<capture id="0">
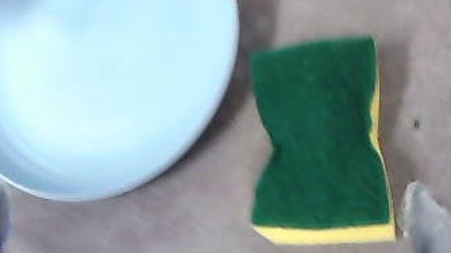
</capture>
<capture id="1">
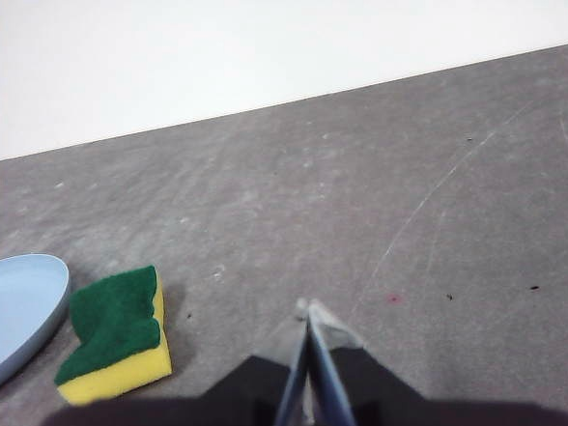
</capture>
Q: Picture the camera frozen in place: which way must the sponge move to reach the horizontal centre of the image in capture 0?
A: left
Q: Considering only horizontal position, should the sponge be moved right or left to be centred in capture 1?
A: right
